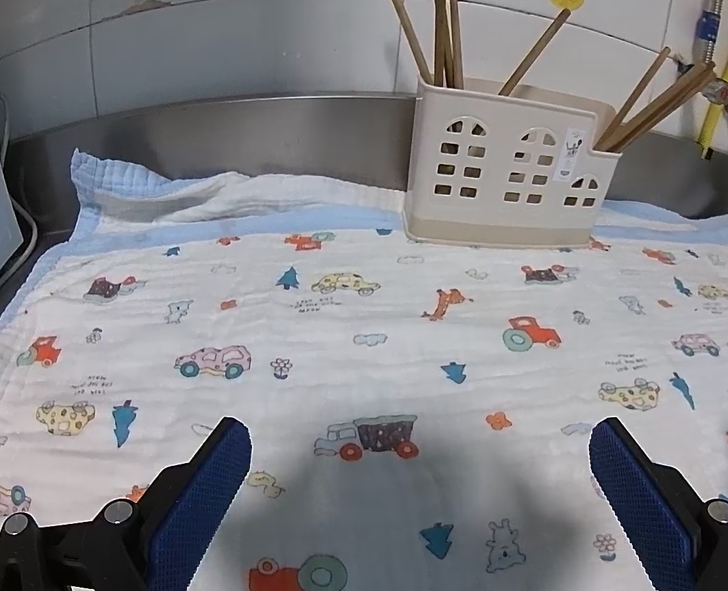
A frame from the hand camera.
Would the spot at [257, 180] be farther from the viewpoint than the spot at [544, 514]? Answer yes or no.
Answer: yes
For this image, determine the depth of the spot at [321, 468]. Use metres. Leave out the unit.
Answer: 0.200
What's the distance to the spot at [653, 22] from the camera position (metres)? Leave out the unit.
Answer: 0.339
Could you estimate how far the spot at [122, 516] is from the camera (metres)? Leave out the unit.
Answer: 0.067
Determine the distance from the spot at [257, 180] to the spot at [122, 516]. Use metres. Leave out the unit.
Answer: 0.365
